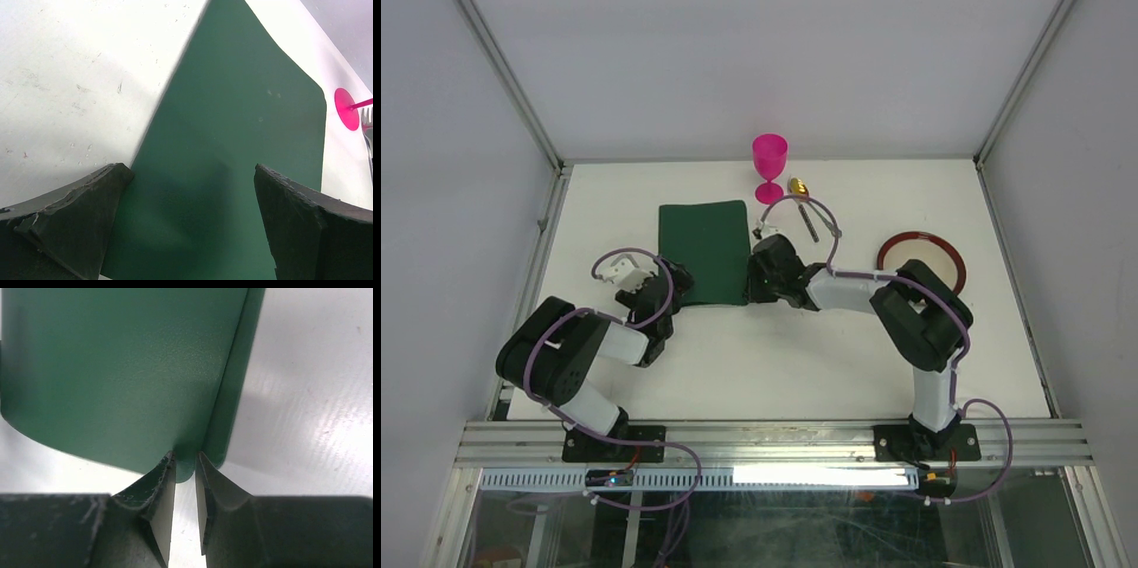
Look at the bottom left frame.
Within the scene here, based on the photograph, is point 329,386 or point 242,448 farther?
point 242,448

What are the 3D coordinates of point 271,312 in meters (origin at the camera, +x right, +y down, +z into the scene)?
(0.046, -0.063, 0.122)

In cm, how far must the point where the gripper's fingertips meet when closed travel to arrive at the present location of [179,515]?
5.3

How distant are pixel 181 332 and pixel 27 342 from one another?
127 mm

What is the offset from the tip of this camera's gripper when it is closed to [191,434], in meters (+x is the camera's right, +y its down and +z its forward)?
(0.004, -0.015, 0.001)

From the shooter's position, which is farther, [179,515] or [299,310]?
[179,515]

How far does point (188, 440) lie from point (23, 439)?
0.641 feet

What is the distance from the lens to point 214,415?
0.14m

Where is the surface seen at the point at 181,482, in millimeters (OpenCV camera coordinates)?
(-4, 37, 162)

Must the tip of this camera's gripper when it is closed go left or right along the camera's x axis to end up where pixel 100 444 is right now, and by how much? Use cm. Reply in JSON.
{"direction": "left", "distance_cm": 6.6}

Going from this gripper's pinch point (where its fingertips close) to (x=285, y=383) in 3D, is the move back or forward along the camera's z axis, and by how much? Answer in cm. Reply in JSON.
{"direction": "back", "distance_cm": 2.4}

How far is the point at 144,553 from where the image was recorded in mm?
61

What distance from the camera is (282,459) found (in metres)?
0.13

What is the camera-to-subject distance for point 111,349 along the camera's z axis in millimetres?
155

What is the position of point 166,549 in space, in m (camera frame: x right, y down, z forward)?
(-0.009, 0.049, 0.092)

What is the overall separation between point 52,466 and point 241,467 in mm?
189

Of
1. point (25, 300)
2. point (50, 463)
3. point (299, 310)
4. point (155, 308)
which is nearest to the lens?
point (299, 310)

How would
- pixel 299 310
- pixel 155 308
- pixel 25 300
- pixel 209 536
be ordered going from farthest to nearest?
1. pixel 25 300
2. pixel 155 308
3. pixel 299 310
4. pixel 209 536

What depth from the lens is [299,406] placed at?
0.409 ft

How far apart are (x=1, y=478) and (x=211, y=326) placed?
300 mm

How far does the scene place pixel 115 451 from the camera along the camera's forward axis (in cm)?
17.3

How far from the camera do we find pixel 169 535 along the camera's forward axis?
0.359 ft

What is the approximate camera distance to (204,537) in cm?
8.4

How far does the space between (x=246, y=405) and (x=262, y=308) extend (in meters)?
0.05

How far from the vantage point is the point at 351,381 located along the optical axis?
0.11m

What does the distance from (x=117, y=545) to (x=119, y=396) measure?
134mm

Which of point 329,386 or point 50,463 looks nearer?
point 329,386
